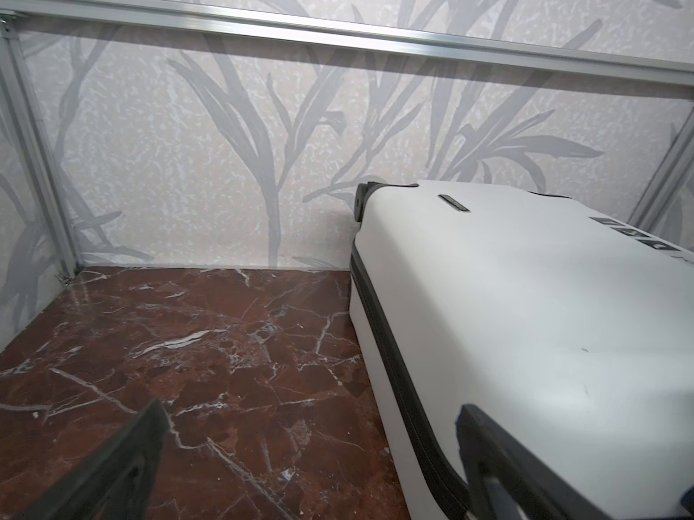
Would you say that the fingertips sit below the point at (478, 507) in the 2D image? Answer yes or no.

No.

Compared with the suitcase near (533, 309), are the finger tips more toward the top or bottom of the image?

The finger tips are nearer the bottom of the image than the suitcase near (533, 309).

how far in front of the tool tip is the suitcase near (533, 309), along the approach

Looks like 9.3 cm.

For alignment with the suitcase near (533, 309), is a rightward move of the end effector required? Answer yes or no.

yes

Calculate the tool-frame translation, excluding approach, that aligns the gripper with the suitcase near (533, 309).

The gripper should go 14.4 cm right and 3.0 cm down.

